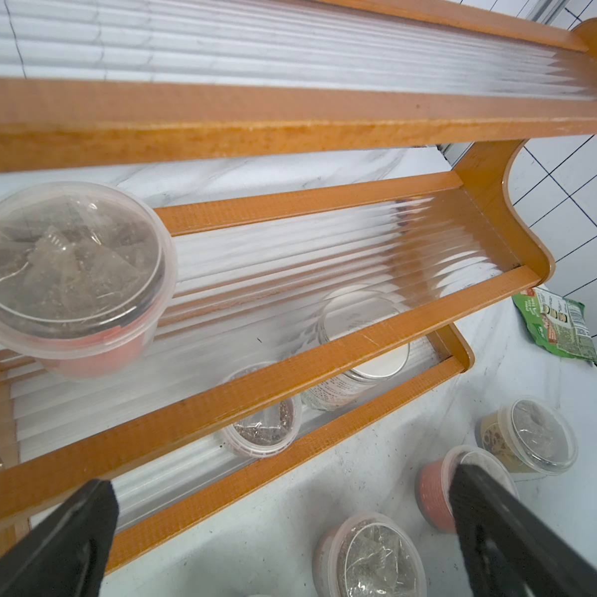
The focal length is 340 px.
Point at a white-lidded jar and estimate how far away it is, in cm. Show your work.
Pixel: (66, 274)
Opposite edges: (27, 355), (103, 185)
Size in pixels = √((103 − 27)² + (355 − 185)²) = 186 px
Actual size ≈ 7.8 cm
Distance = focal length × actual size ÷ size in pixels = 340 × 7.8 ÷ 186 = 14.3 cm
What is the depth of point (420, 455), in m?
0.379
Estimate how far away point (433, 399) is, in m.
0.422
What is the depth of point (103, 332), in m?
0.129
